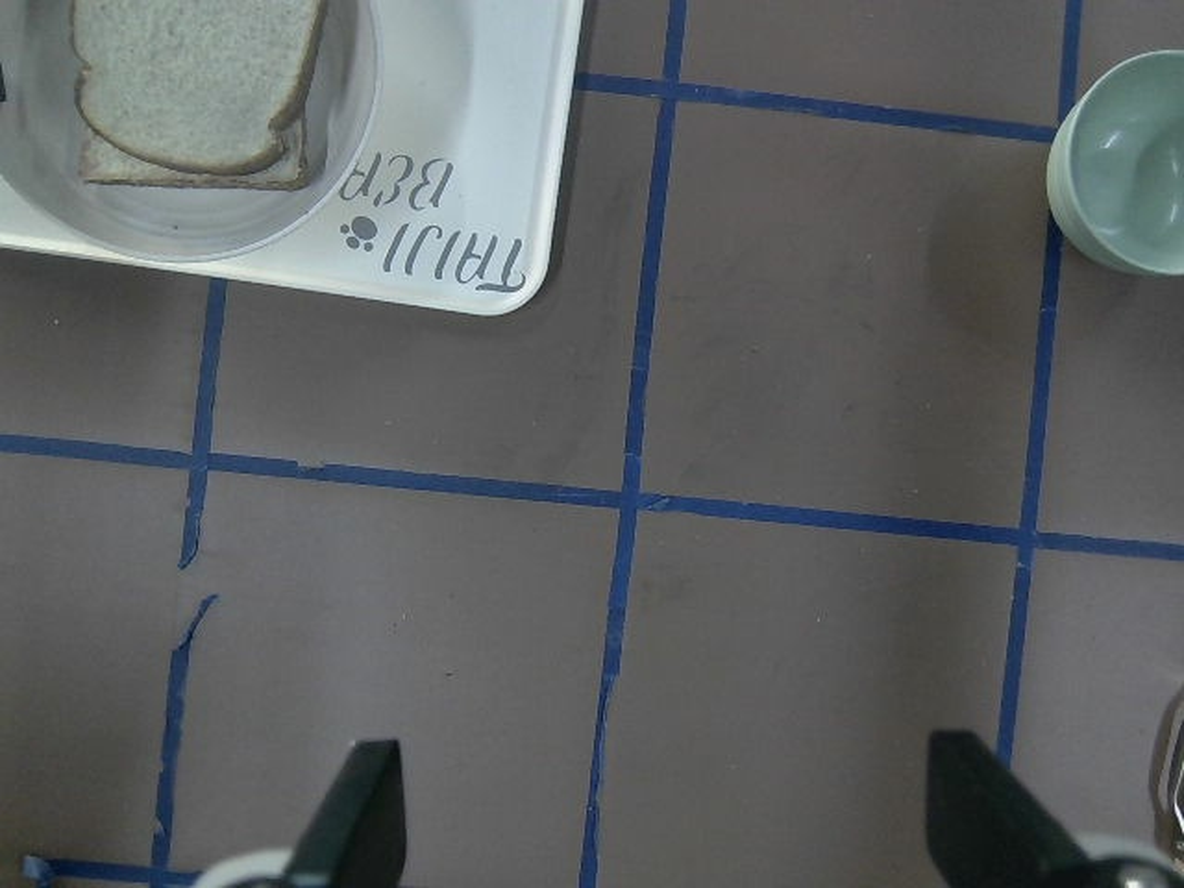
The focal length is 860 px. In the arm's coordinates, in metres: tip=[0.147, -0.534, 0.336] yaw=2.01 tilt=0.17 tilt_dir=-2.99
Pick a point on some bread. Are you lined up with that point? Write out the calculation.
Bread: at (191, 84)
Spot straight below the gripper: (591, 576)
Error right in the image: about -0.192 m
Error up in the image: about 0.250 m
Image right, in the arm's axes = (cos(yaw), sin(yaw)) = (cos(2.01), sin(2.01)) = (-0.425, 0.905)
Image up, in the arm's axes = (-sin(yaw), cos(yaw)) = (-0.905, -0.425)
Move = error right * image right + error up * image up = -0.192 * (-0.425, 0.905) + 0.250 * (-0.905, -0.425) = (-0.145, -0.280) m
New position = tip + move = (0.147, -0.534) + (-0.145, -0.280) = (0.002, -0.814) m
Distance to move = sqrt((-0.145)^2 + (-0.280)^2) = 0.315 m
Lined up (within 0.02 m)? 0.315 >= 0.02, so no
